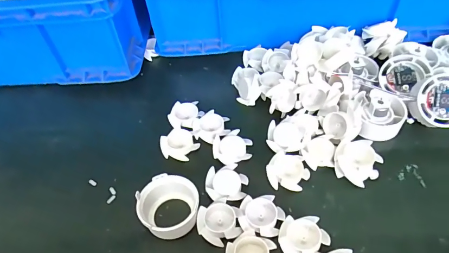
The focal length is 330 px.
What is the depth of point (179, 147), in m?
0.354
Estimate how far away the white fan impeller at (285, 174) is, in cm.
32.7
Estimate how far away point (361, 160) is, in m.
0.306
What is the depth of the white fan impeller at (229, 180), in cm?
32.3
